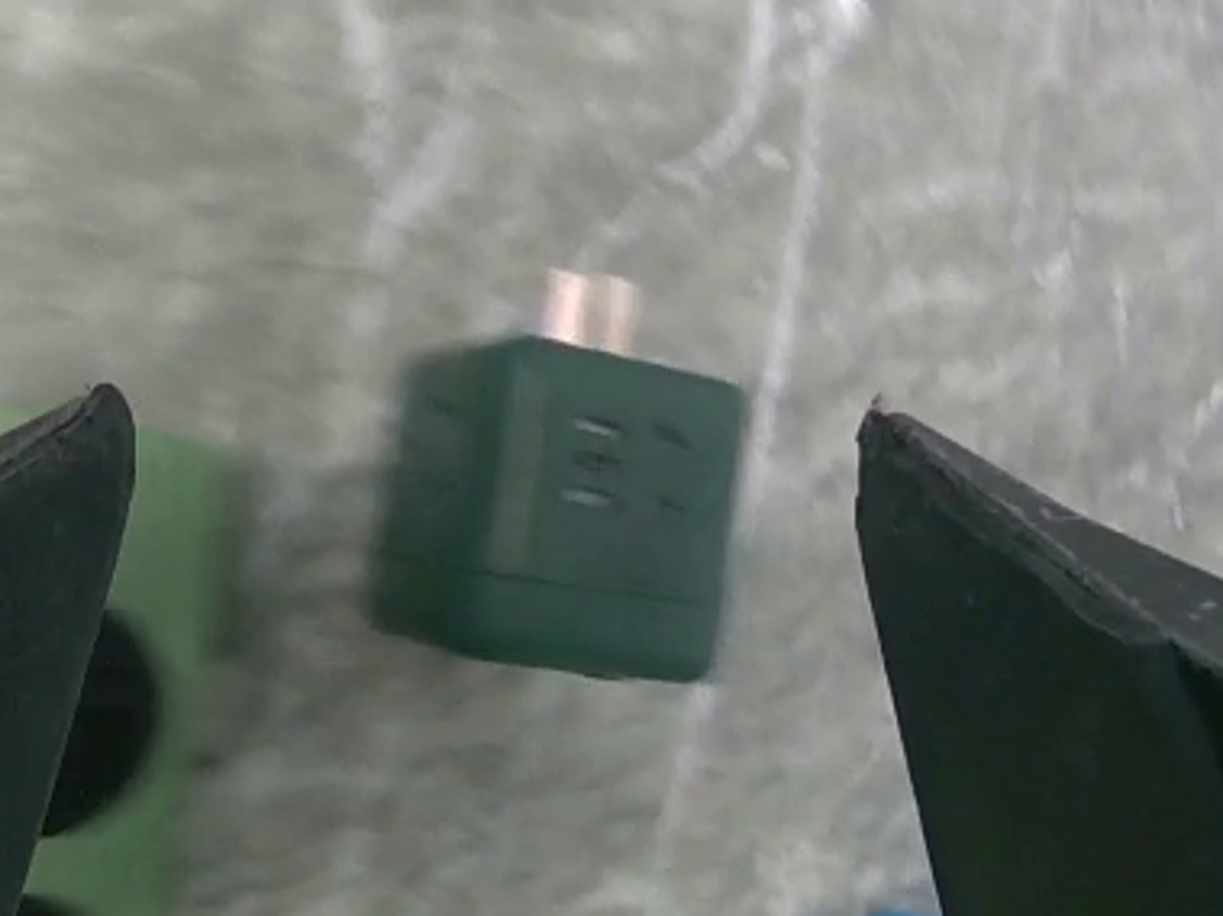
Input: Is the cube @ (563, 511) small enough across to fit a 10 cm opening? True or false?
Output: true
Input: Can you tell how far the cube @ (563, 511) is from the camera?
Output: 22.3 cm
